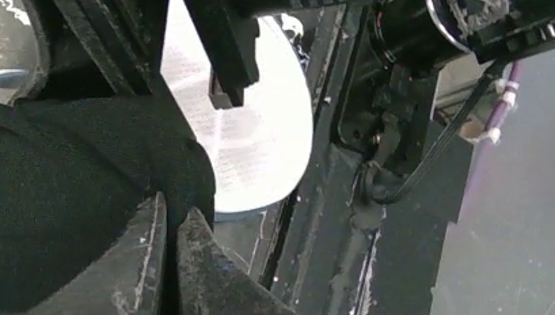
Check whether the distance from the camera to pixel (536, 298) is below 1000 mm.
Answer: yes
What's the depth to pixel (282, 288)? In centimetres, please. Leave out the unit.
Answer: 36.7
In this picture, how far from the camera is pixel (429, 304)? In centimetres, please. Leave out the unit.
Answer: 41.8
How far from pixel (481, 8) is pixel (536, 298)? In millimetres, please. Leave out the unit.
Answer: 242
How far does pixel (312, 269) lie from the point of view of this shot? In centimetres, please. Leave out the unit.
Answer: 37.8
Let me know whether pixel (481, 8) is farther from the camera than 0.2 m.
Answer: yes
